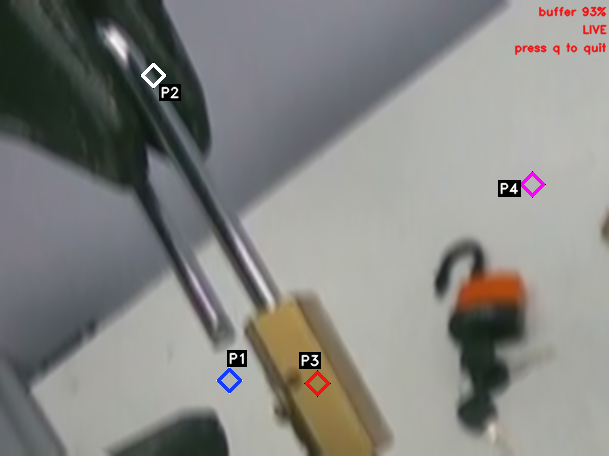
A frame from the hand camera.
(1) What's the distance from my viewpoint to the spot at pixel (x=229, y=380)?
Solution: 71.4 cm.
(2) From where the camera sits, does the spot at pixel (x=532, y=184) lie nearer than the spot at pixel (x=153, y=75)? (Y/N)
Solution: N.
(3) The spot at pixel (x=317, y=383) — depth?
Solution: 14.9 cm.
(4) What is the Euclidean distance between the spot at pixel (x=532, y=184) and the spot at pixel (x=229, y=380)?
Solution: 24.4 cm.
